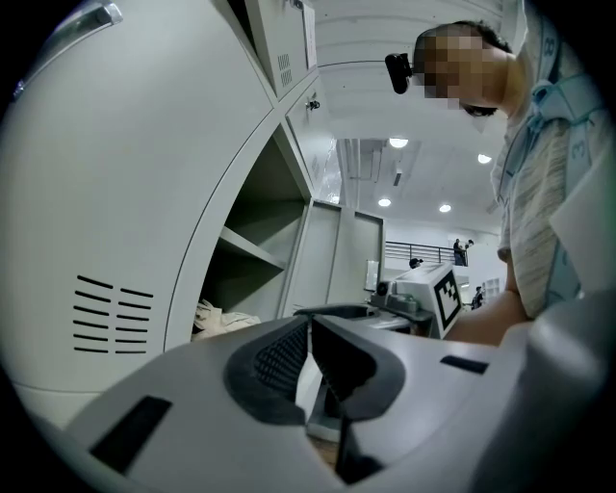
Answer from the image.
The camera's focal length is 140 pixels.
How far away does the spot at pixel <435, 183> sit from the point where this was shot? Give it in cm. Around 357.3 centimeters
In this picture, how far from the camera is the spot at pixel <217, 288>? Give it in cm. Around 47.5 centimeters
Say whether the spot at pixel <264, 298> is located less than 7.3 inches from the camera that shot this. No
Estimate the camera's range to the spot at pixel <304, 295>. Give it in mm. Around 369 millimeters
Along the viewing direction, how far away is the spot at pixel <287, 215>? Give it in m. Around 0.486 meters
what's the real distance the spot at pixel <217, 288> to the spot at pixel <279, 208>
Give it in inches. Around 14.8 inches
